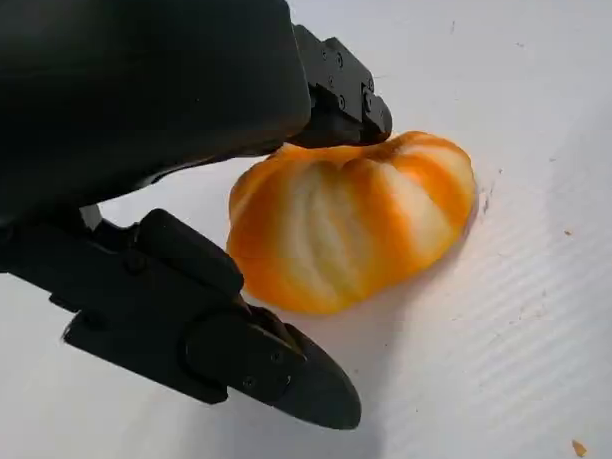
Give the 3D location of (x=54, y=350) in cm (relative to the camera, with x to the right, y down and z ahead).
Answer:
(-14.8, 7.2, 23.4)

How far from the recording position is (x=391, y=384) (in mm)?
142

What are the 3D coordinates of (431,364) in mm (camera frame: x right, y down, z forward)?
(45, 49, 140)

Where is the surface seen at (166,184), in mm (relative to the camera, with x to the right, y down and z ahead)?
(-109, -35, 311)

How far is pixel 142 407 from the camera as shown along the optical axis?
180 millimetres

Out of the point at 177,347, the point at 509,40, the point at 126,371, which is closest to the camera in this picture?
the point at 177,347

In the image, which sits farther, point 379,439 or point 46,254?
point 379,439

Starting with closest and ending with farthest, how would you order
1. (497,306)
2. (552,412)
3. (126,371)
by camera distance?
(552,412) → (497,306) → (126,371)

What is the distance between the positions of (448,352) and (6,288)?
1.087 feet

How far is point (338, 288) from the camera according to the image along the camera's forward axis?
0.154 metres

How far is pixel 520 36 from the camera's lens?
249 mm

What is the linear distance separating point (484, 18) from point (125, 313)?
31.1cm

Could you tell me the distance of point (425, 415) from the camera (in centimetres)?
13.0

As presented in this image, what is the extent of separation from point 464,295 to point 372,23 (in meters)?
0.289

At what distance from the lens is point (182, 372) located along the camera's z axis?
8.6cm

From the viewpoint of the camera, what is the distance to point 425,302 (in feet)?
0.515

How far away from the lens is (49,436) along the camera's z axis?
0.192 metres

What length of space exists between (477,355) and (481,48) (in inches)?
8.40

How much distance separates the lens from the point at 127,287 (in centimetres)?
7.9

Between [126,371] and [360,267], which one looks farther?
[126,371]

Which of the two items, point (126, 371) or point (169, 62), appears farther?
point (126, 371)

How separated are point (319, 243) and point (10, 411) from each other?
0.199 metres

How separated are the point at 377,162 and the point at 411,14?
9.63 inches
